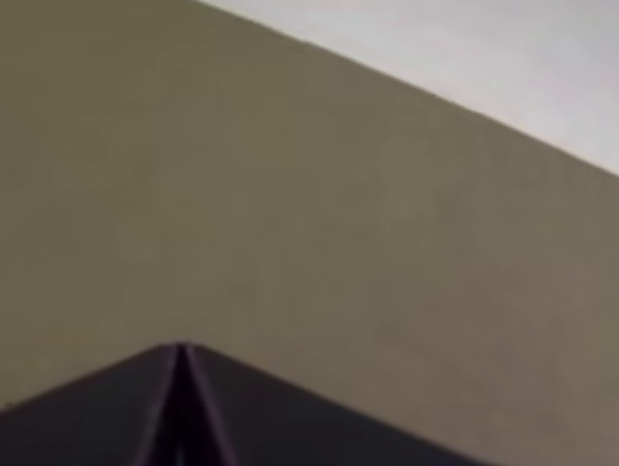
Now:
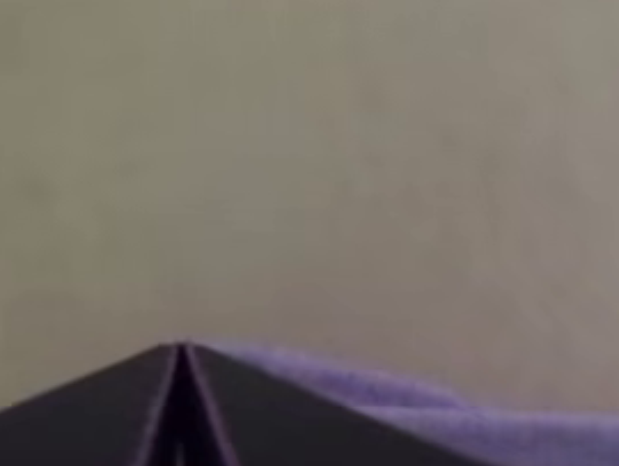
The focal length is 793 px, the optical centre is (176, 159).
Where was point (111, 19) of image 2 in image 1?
[153, 218]
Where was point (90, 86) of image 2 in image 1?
[127, 275]
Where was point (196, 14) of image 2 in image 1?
[230, 224]
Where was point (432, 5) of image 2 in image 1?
[445, 239]
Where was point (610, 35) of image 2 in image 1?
[608, 277]
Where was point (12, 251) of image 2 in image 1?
hidden
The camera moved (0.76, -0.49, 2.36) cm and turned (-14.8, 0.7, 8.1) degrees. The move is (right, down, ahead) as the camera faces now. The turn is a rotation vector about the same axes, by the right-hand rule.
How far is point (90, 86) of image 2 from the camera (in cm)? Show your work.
Match in image 1: (127, 275)
Lens distortion: small
Without the rotation = (127, 275) rotated by (14.8, -0.7, -8.1) degrees = (120, 76)
Shift in x = 120 - 90 = 30 px
Pixels from centre = 120 - 176 = -56 px
Depth = (focal length * move right - pixels from centre * move ahead) / shift = (793 * 0.76 - (-56) * 2.36) / 30 = (602.68 - (-132.16)) / 30 = 734.84 / 30 = 24.5 cm
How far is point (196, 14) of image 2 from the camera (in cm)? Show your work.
Match in image 1: (230, 224)
Lens distortion: small
Without the rotation = (230, 224) rotated by (14.8, -0.7, -8.1) degrees = (215, 11)
Shift in x = 215 - 196 = 19 px
Pixels from centre = 215 - 176 = 39 px
Depth = (focal length * move right - pixels from centre * move ahead) / shift = (793 * 0.76 - 39 * 2.36) / 19 = (602.68 - 92.04) / 19 = 510.64 / 19 = 26.9 cm
